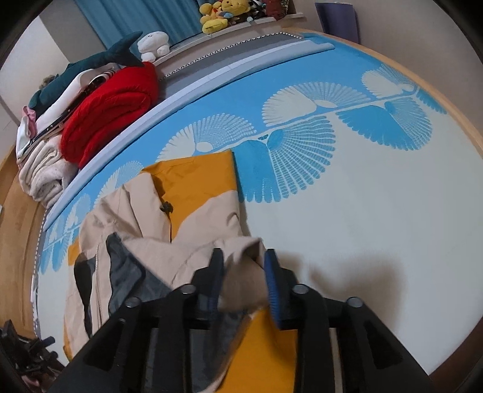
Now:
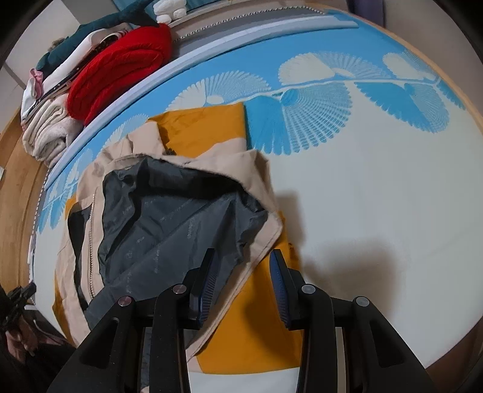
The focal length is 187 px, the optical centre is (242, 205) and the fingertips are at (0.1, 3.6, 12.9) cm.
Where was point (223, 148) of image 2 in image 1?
[217, 203]
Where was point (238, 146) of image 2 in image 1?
[231, 199]
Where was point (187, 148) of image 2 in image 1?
[183, 202]
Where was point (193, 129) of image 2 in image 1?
[187, 181]
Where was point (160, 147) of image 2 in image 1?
[157, 202]
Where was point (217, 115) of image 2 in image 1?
[209, 166]
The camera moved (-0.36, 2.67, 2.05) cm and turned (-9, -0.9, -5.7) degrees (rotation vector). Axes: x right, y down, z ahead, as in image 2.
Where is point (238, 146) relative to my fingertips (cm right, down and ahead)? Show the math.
In image 1: (231, 199)
Lens distortion: too large to triangulate
Depth by eye ~ 23.5 cm
Right of the camera ~ -0.5 cm
Down from the camera ~ -7.7 cm
Offset = (right, down, depth) - fingertips = (-0.5, -7.7, 23.5) - (0.1, 3.6, 12.9) = (-0.6, -11.3, 10.6) cm
If I closed now, would that point be between the fingertips? no
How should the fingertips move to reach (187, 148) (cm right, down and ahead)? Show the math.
In image 1: (183, 202)
Lens distortion: too large to triangulate
Depth by eye ~ 28.1 cm
Right of the camera ~ -8.8 cm
Down from the camera ~ -9.1 cm
Offset = (right, down, depth) - fingertips = (-8.8, -9.1, 28.1) - (0.1, 3.6, 12.9) = (-8.9, -12.7, 15.2) cm
If I closed now, would that point be between the fingertips? no
